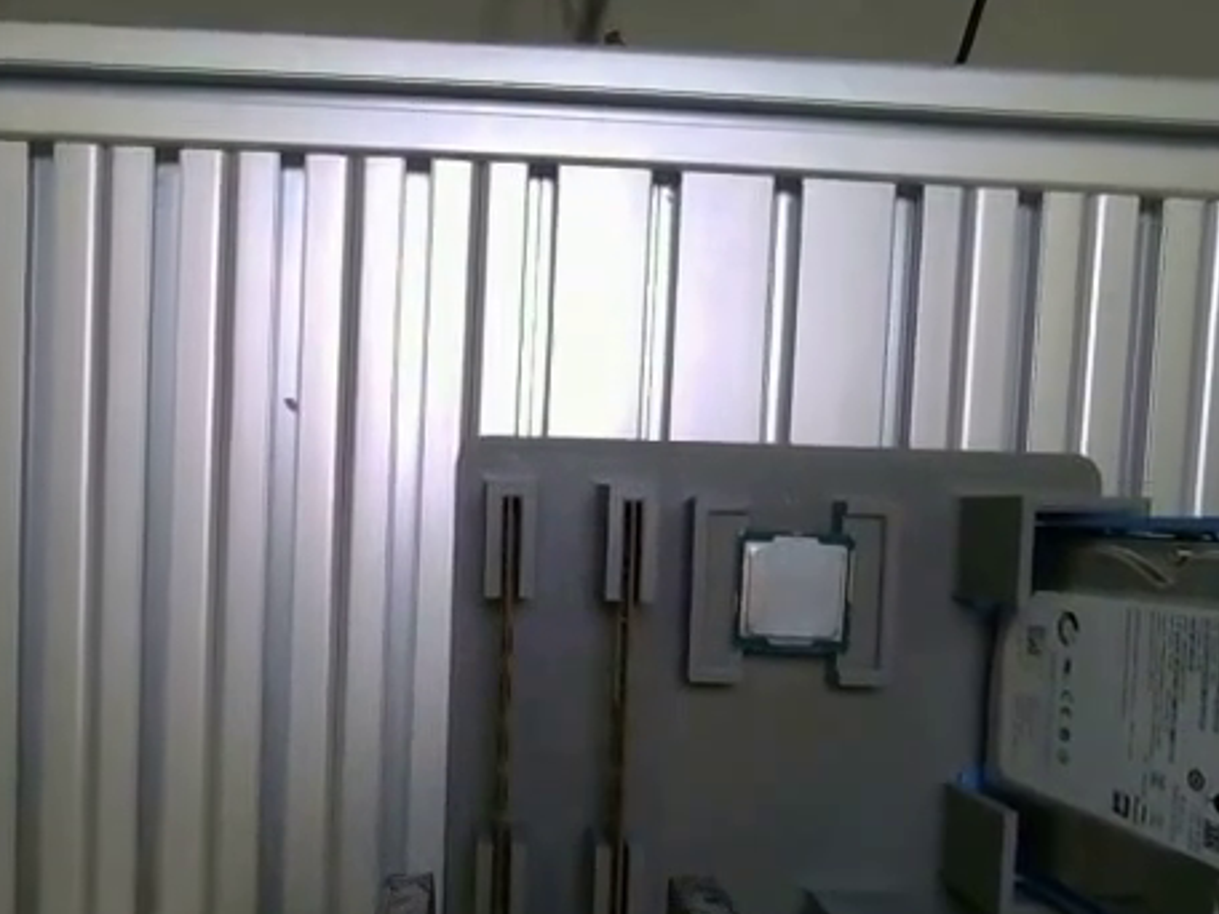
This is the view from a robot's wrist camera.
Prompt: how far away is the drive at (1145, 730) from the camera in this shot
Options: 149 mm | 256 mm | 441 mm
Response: 256 mm

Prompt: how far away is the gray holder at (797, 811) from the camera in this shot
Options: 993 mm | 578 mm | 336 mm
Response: 336 mm

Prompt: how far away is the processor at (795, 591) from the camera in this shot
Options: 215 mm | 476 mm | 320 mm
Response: 320 mm

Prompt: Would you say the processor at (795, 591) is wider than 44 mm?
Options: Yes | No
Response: No

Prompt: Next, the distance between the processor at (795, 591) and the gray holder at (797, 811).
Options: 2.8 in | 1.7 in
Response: 2.8 in

